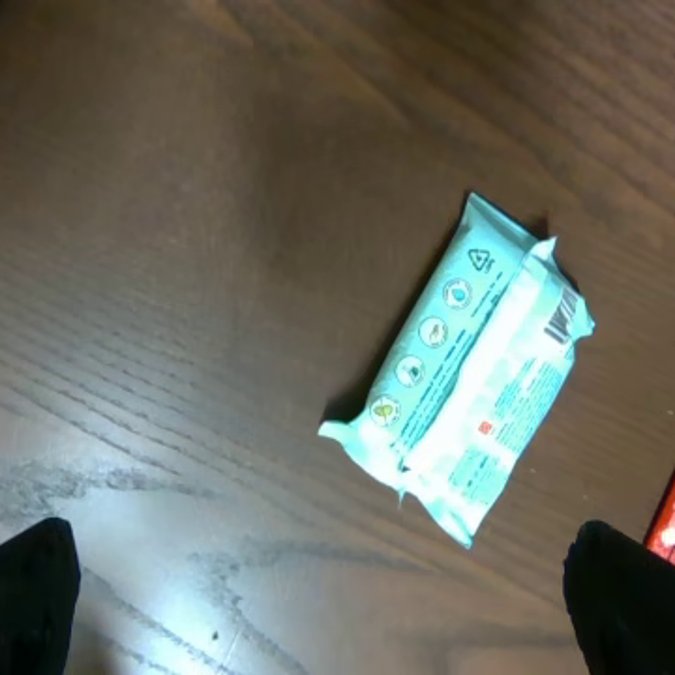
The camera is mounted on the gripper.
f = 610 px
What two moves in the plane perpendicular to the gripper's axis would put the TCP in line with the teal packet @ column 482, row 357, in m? Right 0.069 m; down 0.046 m
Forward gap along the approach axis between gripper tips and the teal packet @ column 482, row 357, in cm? Approximately 15.4 cm
